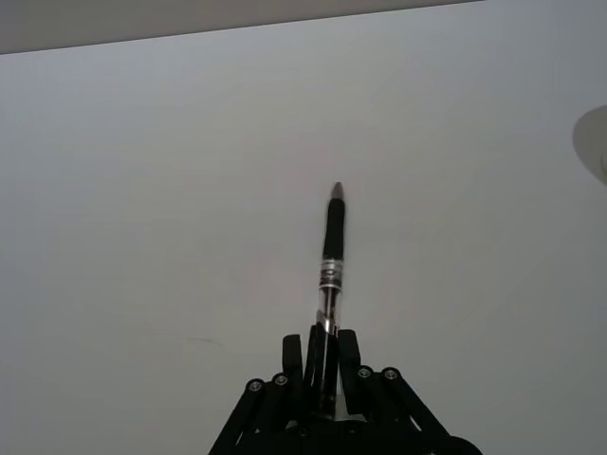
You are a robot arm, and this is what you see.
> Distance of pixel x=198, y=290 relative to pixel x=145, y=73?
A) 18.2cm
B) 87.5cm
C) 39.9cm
A
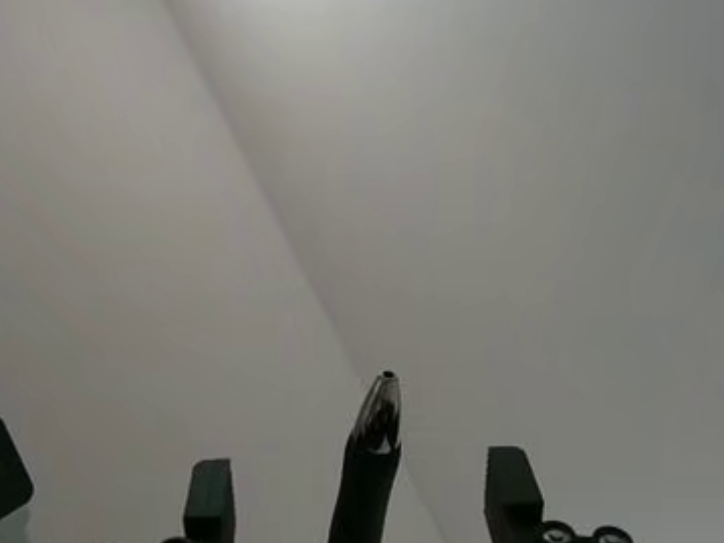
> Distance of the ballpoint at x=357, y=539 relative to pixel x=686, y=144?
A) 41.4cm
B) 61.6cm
A
